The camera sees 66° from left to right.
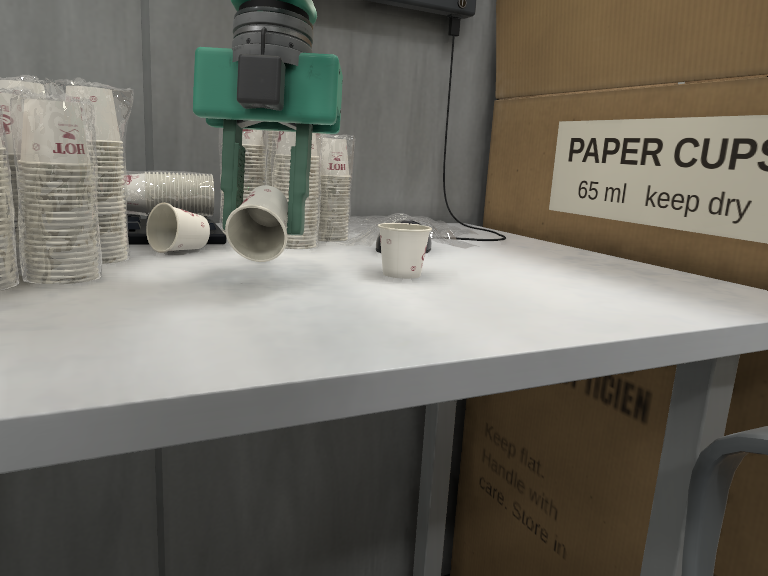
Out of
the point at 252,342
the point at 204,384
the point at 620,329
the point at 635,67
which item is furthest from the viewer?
the point at 635,67

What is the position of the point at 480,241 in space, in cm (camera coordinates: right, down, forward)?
(13.7, -6.6, 83.6)

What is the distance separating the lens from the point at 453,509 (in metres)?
1.219

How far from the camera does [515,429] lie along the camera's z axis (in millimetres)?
1003

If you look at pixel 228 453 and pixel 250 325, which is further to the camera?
pixel 228 453

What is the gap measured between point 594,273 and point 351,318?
13.37 inches

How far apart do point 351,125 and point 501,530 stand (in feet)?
2.448

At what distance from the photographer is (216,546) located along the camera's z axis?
99.2cm

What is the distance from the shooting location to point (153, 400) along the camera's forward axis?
0.264 metres

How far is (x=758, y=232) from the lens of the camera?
2.044 feet

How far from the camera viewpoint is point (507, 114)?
38.62 inches

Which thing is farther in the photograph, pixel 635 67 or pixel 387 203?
pixel 387 203

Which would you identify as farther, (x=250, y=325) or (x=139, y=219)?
(x=139, y=219)

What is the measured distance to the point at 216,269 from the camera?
54.5 centimetres

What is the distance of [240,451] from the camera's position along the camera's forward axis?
3.194 feet

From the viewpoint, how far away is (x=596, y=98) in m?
0.812

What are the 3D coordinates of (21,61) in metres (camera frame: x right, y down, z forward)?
(-0.445, -0.278, 0.725)

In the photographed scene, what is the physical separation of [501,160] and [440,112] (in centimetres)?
13.2

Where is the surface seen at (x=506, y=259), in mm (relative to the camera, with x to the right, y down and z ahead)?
(144, -34, 695)

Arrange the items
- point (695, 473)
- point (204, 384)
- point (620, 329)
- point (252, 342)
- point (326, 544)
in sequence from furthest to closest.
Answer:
point (326, 544)
point (695, 473)
point (620, 329)
point (252, 342)
point (204, 384)

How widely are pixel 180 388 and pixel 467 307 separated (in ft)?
0.803

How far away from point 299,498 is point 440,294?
2.259 ft

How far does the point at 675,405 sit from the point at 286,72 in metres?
0.498
